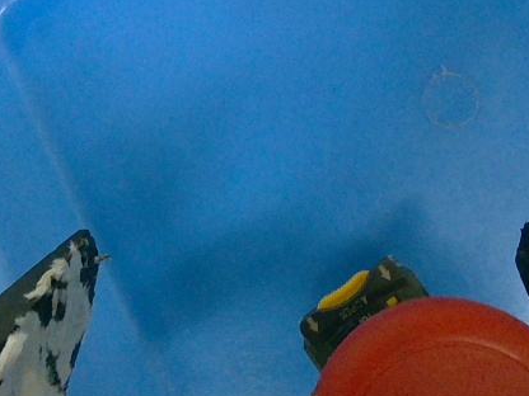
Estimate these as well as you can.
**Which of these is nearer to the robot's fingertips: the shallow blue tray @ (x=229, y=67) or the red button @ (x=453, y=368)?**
the red button

